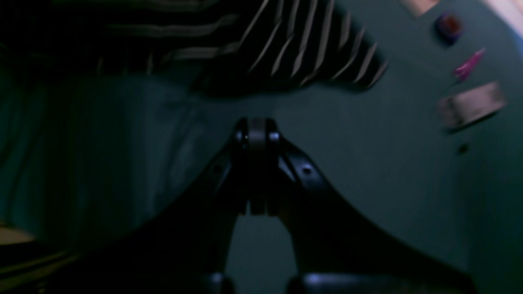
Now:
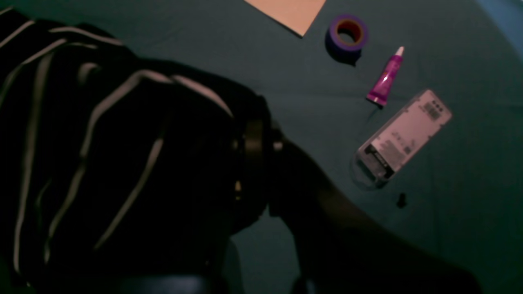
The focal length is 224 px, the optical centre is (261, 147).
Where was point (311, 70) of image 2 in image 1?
[417, 39]
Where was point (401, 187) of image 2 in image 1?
[465, 139]
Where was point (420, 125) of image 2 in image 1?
[484, 102]
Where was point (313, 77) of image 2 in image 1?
[418, 44]
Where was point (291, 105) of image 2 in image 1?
[400, 54]
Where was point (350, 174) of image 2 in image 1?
[431, 114]
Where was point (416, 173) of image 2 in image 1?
[475, 136]
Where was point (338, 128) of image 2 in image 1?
[429, 82]
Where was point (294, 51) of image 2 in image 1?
[409, 23]
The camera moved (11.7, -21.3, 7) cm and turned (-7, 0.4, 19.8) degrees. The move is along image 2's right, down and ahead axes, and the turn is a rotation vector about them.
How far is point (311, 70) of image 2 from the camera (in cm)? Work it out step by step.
Same point in image 1: (417, 39)
Lens distortion: small
Corrected for the turn = (417, 39) rotated by (7, -0.4, -19.8) degrees = (374, -48)
Disparity in y = -48 - 70 = -118 px
Pixels from centre = -48 - 147 = -195 px
Depth = (focal length * move down - pixels from centre * move ahead) / disparity = (224 * (-21.3) - (-195) * 7) / (-118) = (-4771.2 - (-1365)) / (-118) = -3406.2 / (-118) = 28.9 cm
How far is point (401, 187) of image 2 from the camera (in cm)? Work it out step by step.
Same point in image 1: (465, 139)
Lens distortion: small
Corrected for the turn = (465, 139) rotated by (7, -0.4, -19.8) degrees = (449, 41)
Disparity in y = 41 - 187 = -146 px
Pixels from centre = 41 - 147 = -106 px
Depth = (focal length * move down - pixels from centre * move ahead) / disparity = (224 * (-21.3) - (-106) * 7) / (-146) = (-4771.2 - (-742)) / (-146) = -4029.2 / (-146) = 27.6 cm
